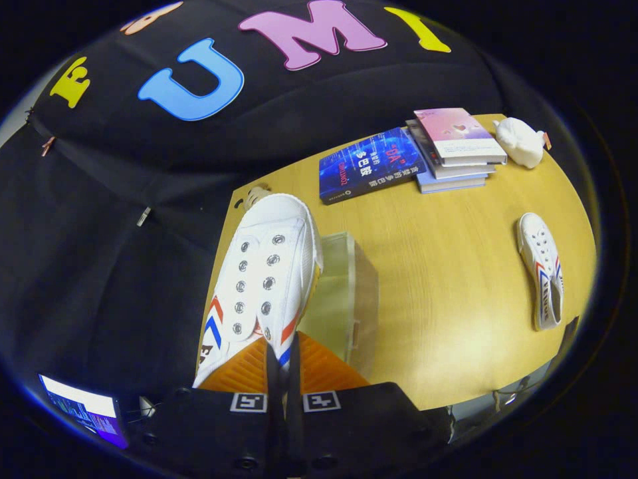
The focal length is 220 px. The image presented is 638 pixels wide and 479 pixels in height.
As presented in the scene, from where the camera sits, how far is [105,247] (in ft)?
1.975

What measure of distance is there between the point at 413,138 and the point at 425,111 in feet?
0.404

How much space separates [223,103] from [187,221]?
2.242 feet

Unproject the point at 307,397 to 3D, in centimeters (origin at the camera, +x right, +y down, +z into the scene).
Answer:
(-0.1, 6.9, 6.3)

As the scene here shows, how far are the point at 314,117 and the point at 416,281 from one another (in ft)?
2.037

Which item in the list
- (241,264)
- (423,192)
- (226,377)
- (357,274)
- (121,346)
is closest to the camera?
(226,377)

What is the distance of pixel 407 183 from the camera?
0.482m

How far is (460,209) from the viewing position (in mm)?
391

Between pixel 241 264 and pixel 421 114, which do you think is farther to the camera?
pixel 421 114

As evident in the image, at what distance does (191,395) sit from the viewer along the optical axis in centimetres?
5.1

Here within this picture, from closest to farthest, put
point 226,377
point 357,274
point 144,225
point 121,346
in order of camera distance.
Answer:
point 226,377 < point 357,274 < point 121,346 < point 144,225

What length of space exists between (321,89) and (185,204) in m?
0.837

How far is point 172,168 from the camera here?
28.72 inches

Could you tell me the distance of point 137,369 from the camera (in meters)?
0.518

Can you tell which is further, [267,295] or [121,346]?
[121,346]

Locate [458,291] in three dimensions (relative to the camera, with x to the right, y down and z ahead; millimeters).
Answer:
(254, 101, 323)

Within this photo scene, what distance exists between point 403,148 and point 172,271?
106.4cm

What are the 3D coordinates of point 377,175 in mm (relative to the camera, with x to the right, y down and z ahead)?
(134, -162, 459)

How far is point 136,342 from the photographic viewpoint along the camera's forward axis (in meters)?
0.583

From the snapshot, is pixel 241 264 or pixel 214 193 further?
pixel 214 193

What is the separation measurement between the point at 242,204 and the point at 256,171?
0.182 meters

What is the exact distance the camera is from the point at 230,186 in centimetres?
88.5

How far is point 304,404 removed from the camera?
0.189 ft
